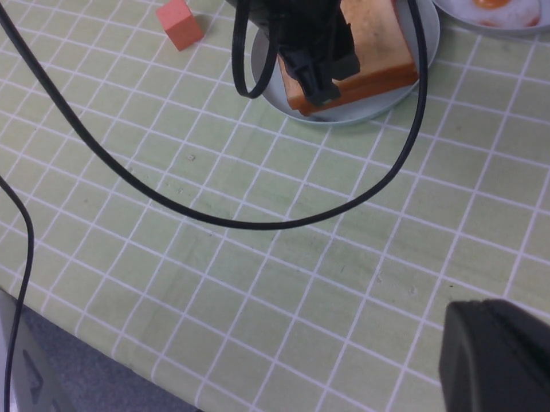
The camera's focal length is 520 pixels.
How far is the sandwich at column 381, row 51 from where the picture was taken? Its depth is about 47.0 centimeters.
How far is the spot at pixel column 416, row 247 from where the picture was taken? Its depth is about 43.4 centimeters.
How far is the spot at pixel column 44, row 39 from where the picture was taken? Its depth is about 68.3 centimeters.
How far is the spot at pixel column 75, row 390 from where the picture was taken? Its depth is about 127.8 centimeters.
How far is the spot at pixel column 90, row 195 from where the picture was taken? Its depth is about 55.8 centimeters.
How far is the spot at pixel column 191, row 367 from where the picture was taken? Its depth is about 45.0 centimeters.
